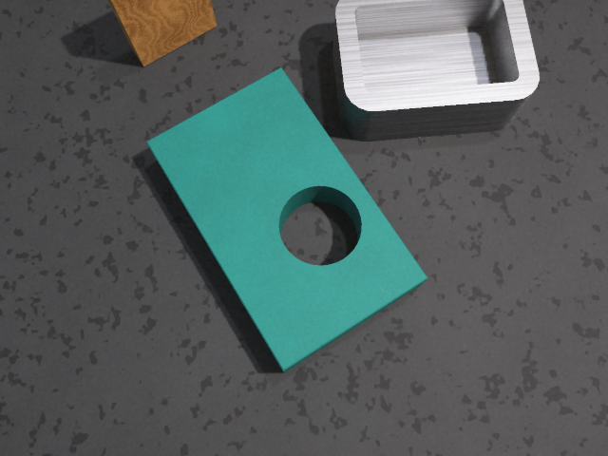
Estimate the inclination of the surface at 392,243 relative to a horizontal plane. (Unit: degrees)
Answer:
0 degrees
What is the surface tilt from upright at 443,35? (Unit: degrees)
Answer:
90 degrees
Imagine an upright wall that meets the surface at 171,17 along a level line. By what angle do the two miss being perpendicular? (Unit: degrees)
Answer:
90 degrees
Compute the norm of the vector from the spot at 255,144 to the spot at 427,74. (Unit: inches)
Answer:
4 inches
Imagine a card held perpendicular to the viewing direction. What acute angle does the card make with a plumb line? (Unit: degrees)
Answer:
74 degrees
